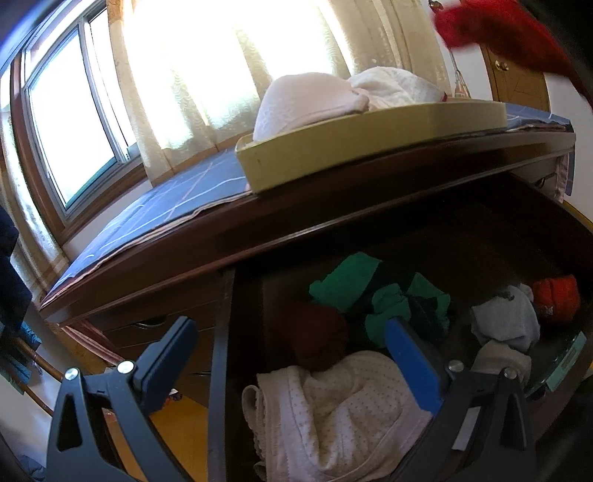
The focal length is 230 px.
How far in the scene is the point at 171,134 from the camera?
1.916 feet

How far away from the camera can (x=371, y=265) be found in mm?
205

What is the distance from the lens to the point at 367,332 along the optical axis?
168mm

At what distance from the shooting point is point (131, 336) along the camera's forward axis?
0.983 ft

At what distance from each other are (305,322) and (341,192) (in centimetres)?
10.2

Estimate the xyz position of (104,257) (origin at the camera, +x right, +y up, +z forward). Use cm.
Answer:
(-19.5, -0.5, 17.9)

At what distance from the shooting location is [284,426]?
4.22 inches

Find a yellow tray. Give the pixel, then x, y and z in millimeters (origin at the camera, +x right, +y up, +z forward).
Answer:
[352,148], at (43, 74, 142)

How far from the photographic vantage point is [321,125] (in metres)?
0.128

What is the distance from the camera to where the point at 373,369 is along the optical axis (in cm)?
14.4

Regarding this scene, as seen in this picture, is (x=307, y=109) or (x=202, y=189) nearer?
(x=307, y=109)

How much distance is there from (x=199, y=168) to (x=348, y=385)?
1.682 feet

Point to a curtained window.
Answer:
(74, 122)

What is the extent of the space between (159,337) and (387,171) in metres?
0.383

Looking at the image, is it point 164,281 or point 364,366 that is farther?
point 164,281

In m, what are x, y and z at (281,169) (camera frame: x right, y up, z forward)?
(-0.006, 0.055, 0.142)

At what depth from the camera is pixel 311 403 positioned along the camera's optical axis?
0.122 metres

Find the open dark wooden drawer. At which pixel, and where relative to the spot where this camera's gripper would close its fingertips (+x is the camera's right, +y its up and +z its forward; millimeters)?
[222, 333], offset (-50, -25, 24)

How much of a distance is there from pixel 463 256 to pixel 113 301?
438mm

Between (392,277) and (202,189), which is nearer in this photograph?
(392,277)
